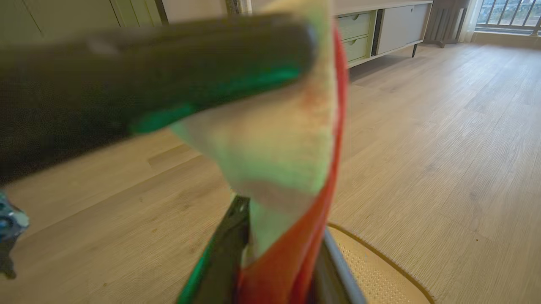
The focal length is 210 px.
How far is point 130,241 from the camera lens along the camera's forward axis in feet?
2.324

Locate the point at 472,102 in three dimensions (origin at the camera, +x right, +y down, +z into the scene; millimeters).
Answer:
(1270, -319, 1278)

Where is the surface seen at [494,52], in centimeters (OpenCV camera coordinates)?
(254.1, -115.3, 225.0)

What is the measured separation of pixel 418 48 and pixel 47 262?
3638 mm

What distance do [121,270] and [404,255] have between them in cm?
82.9

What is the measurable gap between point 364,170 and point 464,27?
10.828 ft

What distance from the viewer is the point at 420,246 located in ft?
1.913

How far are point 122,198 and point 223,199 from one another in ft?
1.488

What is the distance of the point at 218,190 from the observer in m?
0.865

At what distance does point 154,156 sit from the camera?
3.742 feet

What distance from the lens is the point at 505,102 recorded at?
123.9 cm

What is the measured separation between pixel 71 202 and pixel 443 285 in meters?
1.368

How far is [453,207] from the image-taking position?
2.215ft

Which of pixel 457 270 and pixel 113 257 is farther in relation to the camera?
pixel 113 257

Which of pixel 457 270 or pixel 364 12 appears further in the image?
pixel 364 12

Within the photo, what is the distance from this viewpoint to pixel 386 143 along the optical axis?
39.63 inches

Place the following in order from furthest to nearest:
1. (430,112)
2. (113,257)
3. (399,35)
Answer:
(399,35) → (430,112) → (113,257)

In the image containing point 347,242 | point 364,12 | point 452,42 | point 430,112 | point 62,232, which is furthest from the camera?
point 452,42

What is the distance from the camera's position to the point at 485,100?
4.224 ft

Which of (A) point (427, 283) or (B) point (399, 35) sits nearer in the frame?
(A) point (427, 283)

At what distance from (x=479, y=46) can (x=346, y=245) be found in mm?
3516

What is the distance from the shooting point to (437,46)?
2.631 metres

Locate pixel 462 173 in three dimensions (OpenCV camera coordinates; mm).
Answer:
(745, 79, 796)
